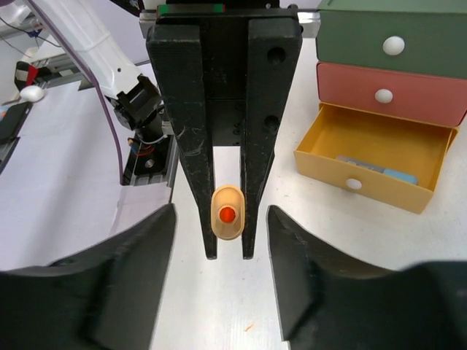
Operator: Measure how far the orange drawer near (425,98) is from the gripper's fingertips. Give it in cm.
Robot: 33.2 cm away.
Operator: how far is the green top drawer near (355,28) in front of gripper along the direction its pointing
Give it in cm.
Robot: That'd be 25.7 cm.
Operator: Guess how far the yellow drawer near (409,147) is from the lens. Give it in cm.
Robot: It's about 43.9 cm away.
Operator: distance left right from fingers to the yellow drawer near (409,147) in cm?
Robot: About 27.7 cm to the right.
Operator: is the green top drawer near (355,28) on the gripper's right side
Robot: yes
